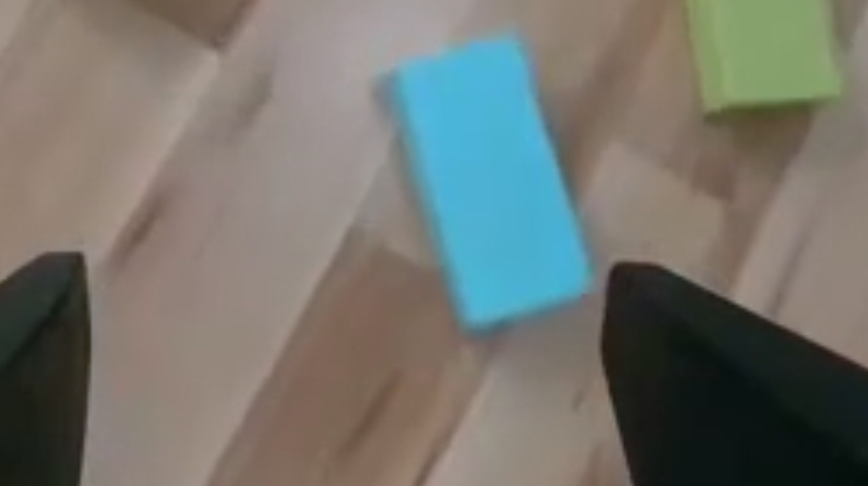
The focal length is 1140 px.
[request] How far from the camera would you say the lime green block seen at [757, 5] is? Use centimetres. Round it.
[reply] 27
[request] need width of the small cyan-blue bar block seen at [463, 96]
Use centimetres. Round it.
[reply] 3
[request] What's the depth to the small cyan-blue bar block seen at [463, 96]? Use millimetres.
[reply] 254
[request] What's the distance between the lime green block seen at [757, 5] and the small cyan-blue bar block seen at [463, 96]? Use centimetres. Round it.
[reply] 8
